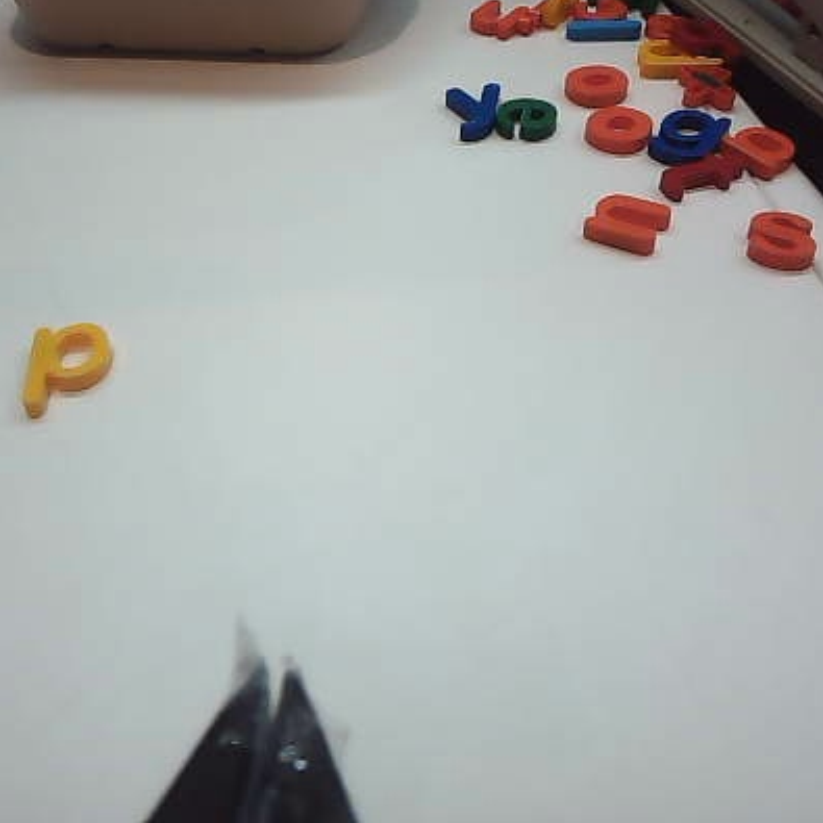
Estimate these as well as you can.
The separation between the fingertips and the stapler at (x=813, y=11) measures 352mm.
